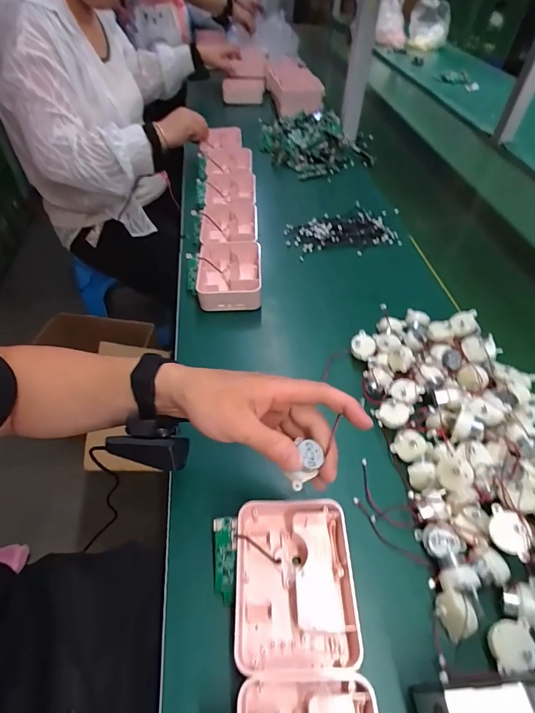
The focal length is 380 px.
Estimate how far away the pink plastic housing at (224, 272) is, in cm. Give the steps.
Opposite edges: (228, 242), (228, 311)
Real size ≈ 11.5 cm
Size in pixels = 311 - 242 = 69 px
Distance from the camera = focal length * real size / size in pixels = 380 * 11.5 / 69 = 63.3 cm
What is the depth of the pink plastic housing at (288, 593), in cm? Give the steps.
Opposite edges: (297, 500), (297, 668)
Real size ≈ 15.0 cm
Size in pixels = 668 - 500 = 168 px
Distance from the camera = focal length * real size / size in pixels = 380 * 15.0 / 168 = 33.9 cm
